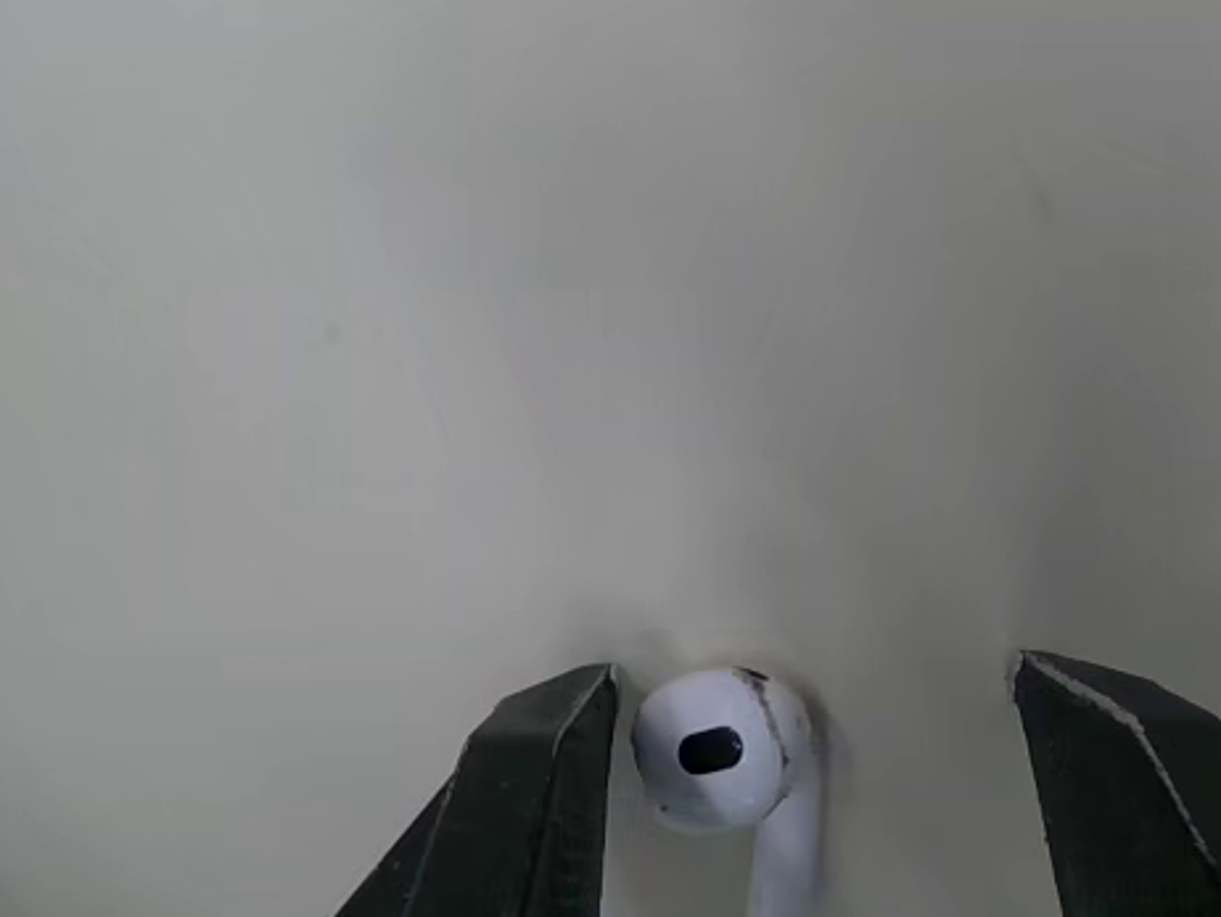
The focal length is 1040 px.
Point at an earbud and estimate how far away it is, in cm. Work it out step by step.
Position in the image: (722, 738)
Opposite edges: (676, 829), (821, 786)
Apparent size = sqrt((821 - 676)^2 + (829 - 786)^2) = 151 px
True size: about 1.5 cm
Depth = focal length * true size / apparent size = 1040 * 1.5 / 151 = 10.3 cm
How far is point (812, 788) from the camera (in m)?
0.10
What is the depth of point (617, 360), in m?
0.10
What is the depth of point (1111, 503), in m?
0.09
